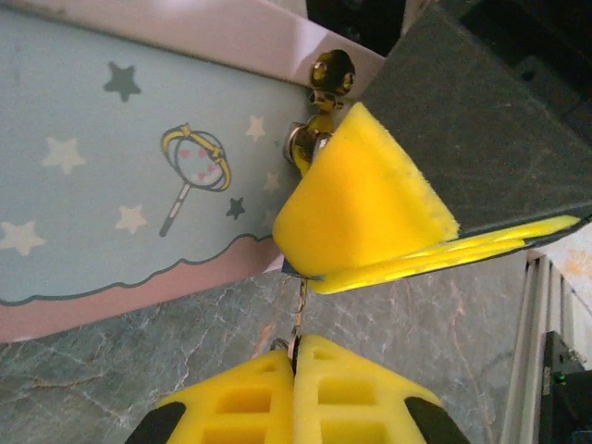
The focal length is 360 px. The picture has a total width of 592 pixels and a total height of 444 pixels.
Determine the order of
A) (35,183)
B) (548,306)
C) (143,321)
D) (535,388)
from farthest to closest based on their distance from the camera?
1. (548,306)
2. (535,388)
3. (143,321)
4. (35,183)

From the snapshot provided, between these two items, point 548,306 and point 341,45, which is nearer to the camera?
point 341,45

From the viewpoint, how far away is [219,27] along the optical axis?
7.2 cm

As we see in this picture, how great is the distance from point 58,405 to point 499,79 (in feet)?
0.56

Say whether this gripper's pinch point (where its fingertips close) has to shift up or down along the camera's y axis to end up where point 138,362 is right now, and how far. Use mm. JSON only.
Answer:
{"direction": "down", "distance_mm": 26}

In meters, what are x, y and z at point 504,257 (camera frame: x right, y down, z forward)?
(0.292, 0.048, 0.495)

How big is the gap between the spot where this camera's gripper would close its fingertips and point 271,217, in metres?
0.04

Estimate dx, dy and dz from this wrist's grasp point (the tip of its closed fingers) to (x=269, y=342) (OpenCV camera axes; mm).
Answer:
(-13, 32, 110)

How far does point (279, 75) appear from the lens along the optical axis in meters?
0.09

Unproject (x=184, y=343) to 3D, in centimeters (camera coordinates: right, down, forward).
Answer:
(-5.1, 5.8, 17.4)

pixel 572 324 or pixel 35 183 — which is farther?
pixel 572 324

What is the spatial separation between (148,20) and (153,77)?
0.01 m

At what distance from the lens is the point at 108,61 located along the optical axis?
2.47 inches

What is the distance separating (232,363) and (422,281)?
0.697 ft

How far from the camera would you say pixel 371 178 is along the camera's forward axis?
0.253ft

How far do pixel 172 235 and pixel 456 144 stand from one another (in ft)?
0.21

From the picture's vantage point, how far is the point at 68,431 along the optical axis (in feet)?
0.43

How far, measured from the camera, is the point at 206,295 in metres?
0.19

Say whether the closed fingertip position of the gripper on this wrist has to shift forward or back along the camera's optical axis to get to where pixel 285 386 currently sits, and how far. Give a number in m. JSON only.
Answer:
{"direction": "back", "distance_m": 0.024}

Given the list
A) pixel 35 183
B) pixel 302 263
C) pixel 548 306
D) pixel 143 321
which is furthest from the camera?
pixel 548 306

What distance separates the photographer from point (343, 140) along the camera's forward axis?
0.08 metres

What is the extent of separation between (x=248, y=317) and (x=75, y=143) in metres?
0.15

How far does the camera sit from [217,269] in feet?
0.32

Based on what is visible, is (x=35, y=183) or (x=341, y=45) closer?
(x=35, y=183)

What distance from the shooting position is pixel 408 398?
0.06 meters

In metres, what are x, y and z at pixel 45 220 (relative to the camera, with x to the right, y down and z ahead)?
(-0.044, 0.000, 0.064)

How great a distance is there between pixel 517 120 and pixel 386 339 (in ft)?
0.73
